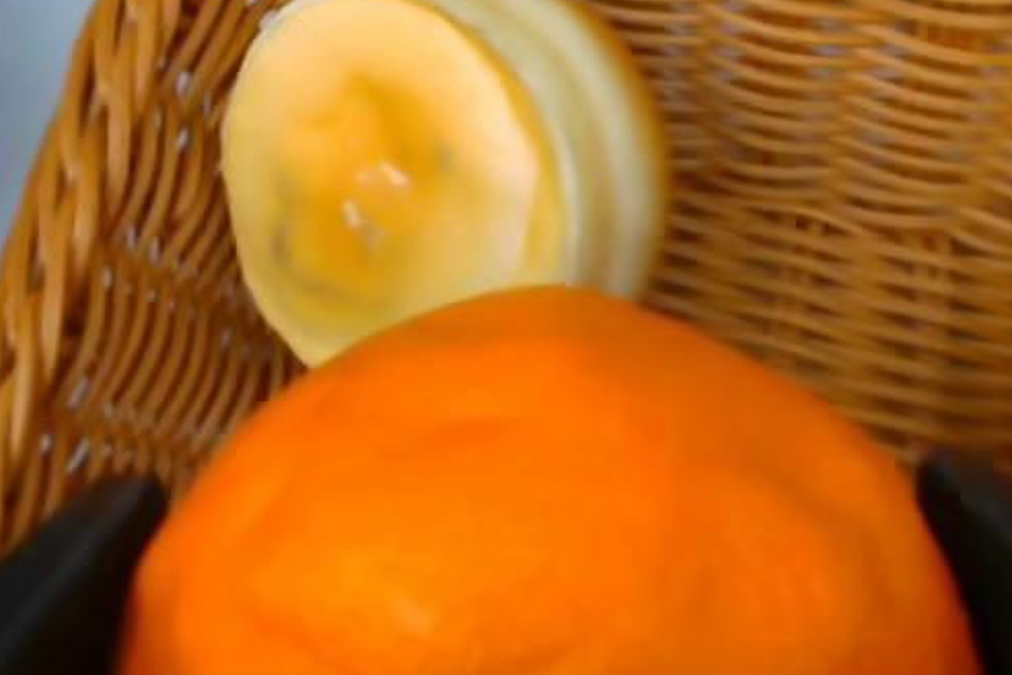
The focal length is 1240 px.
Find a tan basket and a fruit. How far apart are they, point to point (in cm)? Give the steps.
Tan basket: at (904, 79), depth ≈ 21.8 cm
Fruit: at (443, 136), depth ≈ 17.9 cm
Gap in the image plane ≈ 8.0 cm
Depth gap = 21.8 − 17.9 = 3.9 cm
Distance = √(gap in the image plane² + depth gap²) = √(8.0² + 3.9²) = 8.9 cm
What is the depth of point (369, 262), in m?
0.187
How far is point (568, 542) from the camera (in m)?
0.091
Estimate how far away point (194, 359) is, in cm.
20.2
